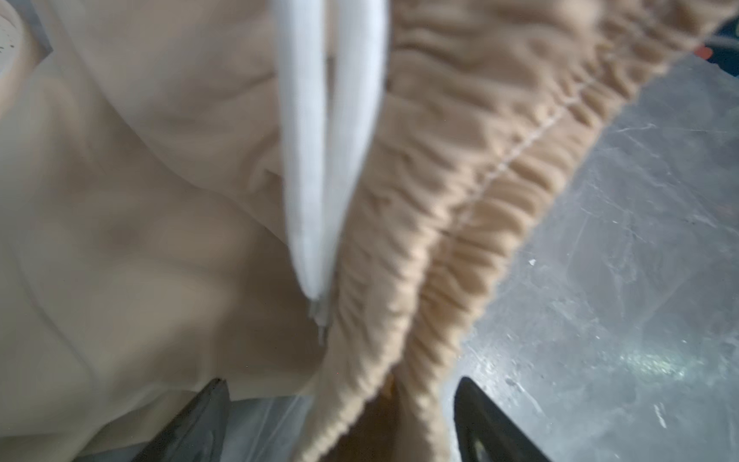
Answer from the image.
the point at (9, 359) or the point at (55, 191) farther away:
point at (55, 191)
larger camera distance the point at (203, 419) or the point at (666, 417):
point at (666, 417)
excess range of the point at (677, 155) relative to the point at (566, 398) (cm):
14.1
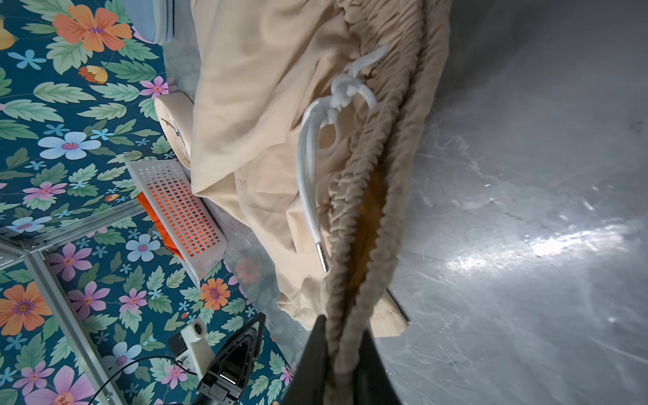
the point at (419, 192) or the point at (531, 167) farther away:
point at (419, 192)
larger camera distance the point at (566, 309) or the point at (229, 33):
point at (229, 33)
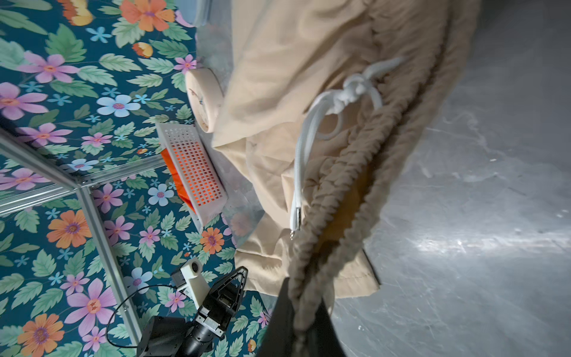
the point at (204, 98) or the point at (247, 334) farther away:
point at (247, 334)
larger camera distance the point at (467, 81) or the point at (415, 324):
point at (415, 324)
